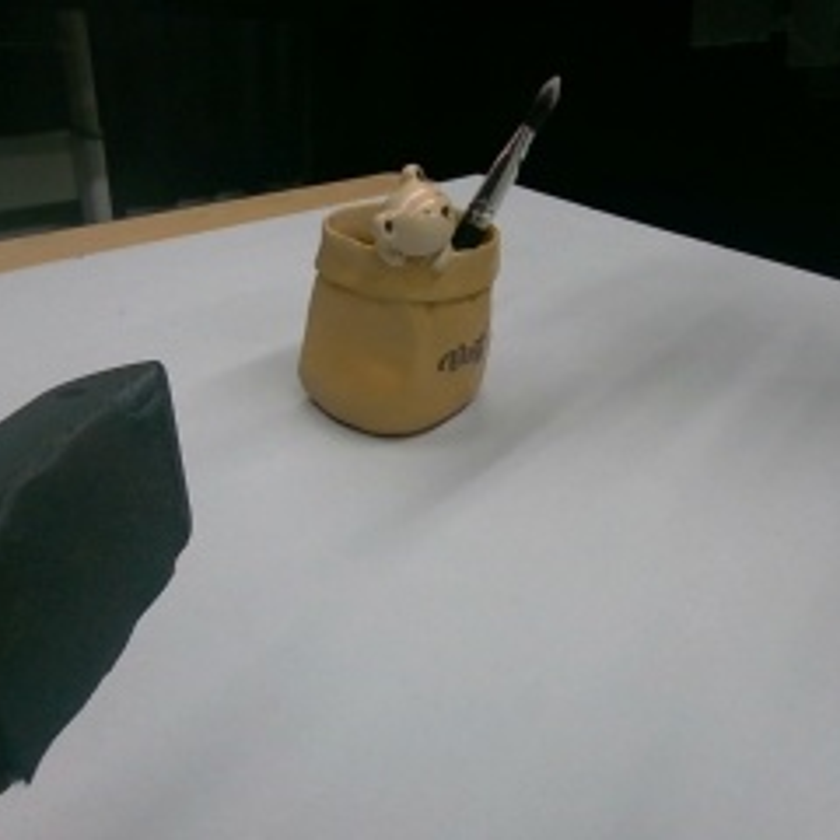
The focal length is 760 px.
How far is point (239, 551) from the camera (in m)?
0.251
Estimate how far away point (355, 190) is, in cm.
68.1
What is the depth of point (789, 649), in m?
0.247
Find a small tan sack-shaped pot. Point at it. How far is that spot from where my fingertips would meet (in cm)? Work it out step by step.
Where the fingertips would meet: at (572, 433), depth ≈ 11.2 cm
Small tan sack-shaped pot: at (400, 327), depth ≈ 29.6 cm
Forward = object depth - fingertip depth = 29.6 - 11.2 = 18.4 cm
Right of the fingertips ≈ -5.0 cm
Down from the fingertips ≈ -3.8 cm
Straight-line distance = √(forward² + right² + down²) = √(18.4² + (-5.0)² + (-3.8)²) = 19.4 cm
